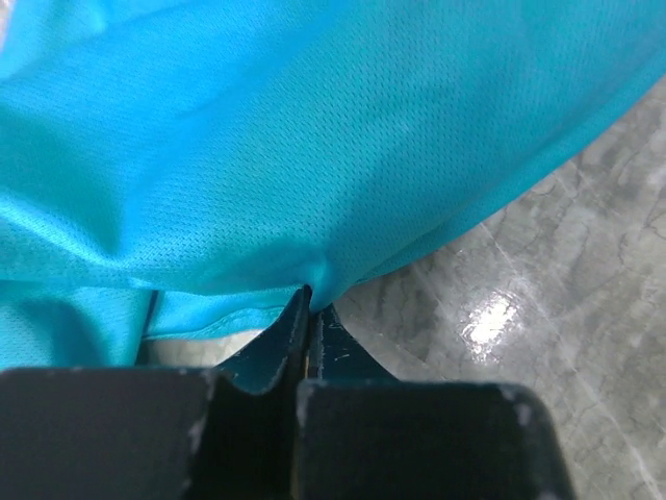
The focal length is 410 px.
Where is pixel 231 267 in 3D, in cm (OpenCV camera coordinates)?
(-3.1, 0.4, 12.6)

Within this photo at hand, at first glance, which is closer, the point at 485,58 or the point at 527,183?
the point at 485,58

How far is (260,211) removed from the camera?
118 mm

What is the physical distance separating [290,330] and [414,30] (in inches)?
3.39

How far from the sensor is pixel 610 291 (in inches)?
5.53

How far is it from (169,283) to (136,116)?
0.064 meters

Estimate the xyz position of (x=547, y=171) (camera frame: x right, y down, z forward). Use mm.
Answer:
(74, -28, 138)

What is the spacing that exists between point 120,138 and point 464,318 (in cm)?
14.2

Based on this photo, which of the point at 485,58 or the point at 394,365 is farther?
the point at 394,365

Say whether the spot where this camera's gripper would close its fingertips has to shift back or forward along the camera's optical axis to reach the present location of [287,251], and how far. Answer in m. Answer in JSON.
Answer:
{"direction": "back", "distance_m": 0.026}

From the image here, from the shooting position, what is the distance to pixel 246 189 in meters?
0.118

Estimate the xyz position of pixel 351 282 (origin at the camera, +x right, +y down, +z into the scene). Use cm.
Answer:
(0.7, 1.0, 13.6)

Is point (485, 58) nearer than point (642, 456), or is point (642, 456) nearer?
point (485, 58)

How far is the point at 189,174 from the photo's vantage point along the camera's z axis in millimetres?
121

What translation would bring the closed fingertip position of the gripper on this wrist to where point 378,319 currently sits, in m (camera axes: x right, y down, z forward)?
(0.024, 0.009, 0.012)

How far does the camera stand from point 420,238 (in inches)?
5.62

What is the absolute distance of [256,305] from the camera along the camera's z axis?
0.157 m

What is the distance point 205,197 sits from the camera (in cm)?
11.9

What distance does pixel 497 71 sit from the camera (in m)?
0.113

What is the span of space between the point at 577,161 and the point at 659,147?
0.024 metres

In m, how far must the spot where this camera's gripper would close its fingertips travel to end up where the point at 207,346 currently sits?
0.063

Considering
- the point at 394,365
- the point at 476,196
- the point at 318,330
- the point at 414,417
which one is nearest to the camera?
the point at 414,417

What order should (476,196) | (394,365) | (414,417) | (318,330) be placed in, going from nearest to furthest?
(414,417) < (318,330) < (476,196) < (394,365)

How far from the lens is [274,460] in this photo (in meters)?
0.060

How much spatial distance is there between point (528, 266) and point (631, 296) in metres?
0.035

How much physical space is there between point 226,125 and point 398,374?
112 mm

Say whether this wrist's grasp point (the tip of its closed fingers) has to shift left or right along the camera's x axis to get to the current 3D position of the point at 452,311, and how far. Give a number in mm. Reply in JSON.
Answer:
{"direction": "right", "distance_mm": 52}
